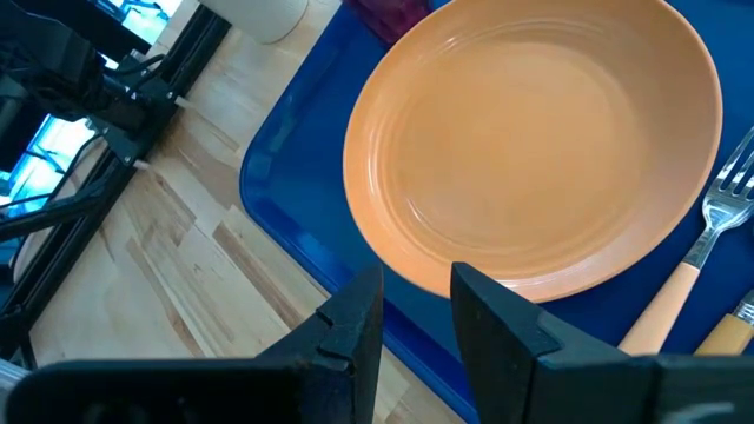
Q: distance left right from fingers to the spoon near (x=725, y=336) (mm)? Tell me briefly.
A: Roughly 171 millimetres right for the spoon near (x=725, y=336).
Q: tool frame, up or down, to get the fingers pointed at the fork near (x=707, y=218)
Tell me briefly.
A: It's down in the gripper's frame.
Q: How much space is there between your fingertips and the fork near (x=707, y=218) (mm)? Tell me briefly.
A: I'd put it at 214 millimetres.
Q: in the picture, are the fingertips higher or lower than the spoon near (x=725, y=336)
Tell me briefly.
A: In the picture, the fingertips appear higher than the spoon near (x=725, y=336).
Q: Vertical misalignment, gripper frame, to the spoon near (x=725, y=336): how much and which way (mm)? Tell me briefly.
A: Estimate: 77 millimetres down.
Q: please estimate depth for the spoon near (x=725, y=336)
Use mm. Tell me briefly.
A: That's 201 millimetres.
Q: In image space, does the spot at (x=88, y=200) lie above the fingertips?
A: Yes.
